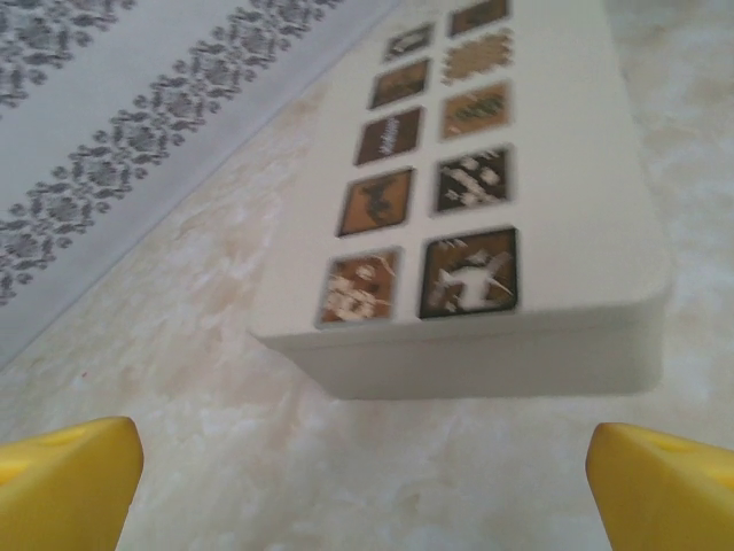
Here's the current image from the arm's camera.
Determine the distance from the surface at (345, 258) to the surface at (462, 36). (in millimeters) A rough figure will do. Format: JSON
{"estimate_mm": 172}
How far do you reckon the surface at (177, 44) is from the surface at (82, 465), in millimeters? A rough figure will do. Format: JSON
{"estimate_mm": 543}
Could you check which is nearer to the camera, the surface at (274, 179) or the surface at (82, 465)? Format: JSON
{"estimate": "surface at (82, 465)"}
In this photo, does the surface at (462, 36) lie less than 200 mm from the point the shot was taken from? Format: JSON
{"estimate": false}
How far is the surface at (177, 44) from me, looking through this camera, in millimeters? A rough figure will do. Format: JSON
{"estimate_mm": 503}
